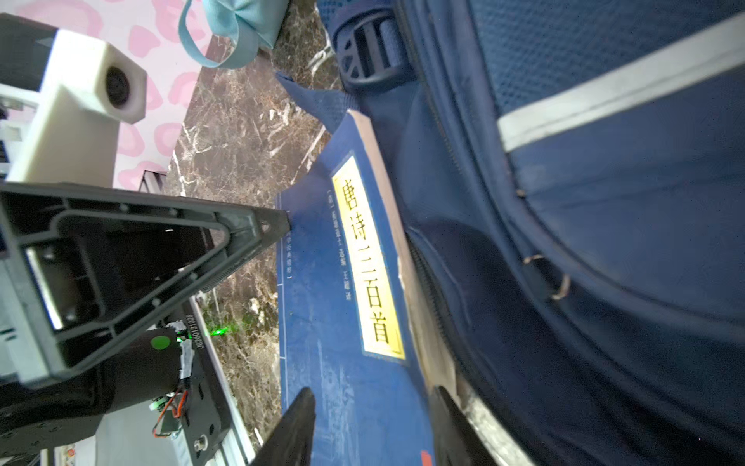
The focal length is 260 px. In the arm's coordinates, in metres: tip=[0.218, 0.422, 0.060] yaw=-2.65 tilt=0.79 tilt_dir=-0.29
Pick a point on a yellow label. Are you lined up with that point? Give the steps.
Yellow label: at (378, 321)
Where the gripper would land if it went straight down: (404, 355)
Gap right in the image ≈ -0.016 m
Gap up in the image ≈ 0.012 m
Image right, in the arm's axes = (cos(yaw), sin(yaw)) = (cos(-2.65), sin(-2.65)) = (-0.882, -0.472)
Image up, in the arm's axes = (-sin(yaw), cos(yaw)) = (0.472, -0.882)
Move = gap right × image right + gap up × image up = -0.016 × (-0.882, -0.472) + 0.012 × (0.472, -0.882) = (0.020, -0.003) m
New position = tip + move = (0.218, 0.422) + (0.020, -0.003) = (0.238, 0.419) m
Length of the move = √(0.020² + (-0.003)²) = 0.02022 m
Lined up (within 0.02 m)? 0.02022 ≥ 0.02, so no
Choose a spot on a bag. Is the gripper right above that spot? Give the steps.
Bag: at (241, 20)
Where the gripper would land if it went straight down: (404, 355)
Gap right in the image ≈ -0.142 m
Gap up in the image ≈ 0.218 m
Image right, in the arm's axes = (cos(yaw), sin(yaw)) = (cos(-2.65), sin(-2.65)) = (-0.882, -0.472)
Image up, in the arm's axes = (-sin(yaw), cos(yaw)) = (0.472, -0.882)
Move = gap right × image right + gap up × image up = -0.142 × (-0.882, -0.472) + 0.218 × (0.472, -0.882) = (0.228, -0.125) m
New position = tip + move = (0.218, 0.422) + (0.228, -0.125) = (0.446, 0.297) m
Length of the move = √(0.228² + (-0.125)²) = 0.260 m
Lined up (within 0.02 m)? 0.260 ≥ 0.02, so no
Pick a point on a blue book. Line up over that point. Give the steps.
Blue book: at (347, 353)
Where the gripper would land if it went straight down: (404, 355)
Gap right in the image ≈ -0.042 m
Gap up in the image ≈ -0.010 m
Image right, in the arm's axes = (cos(yaw), sin(yaw)) = (cos(-2.65), sin(-2.65)) = (-0.882, -0.472)
Image up, in the arm's axes = (-sin(yaw), cos(yaw)) = (0.472, -0.882)
Move = gap right × image right + gap up × image up = -0.042 × (-0.882, -0.472) + (-0.010) × (0.472, -0.882) = (0.032, 0.029) m
New position = tip + move = (0.218, 0.422) + (0.032, 0.029) = (0.250, 0.451) m
Length of the move = √(0.032² + 0.029²) = 0.043 m
Lined up already (within 0.02 m)? 0.043 ≥ 0.02, so no
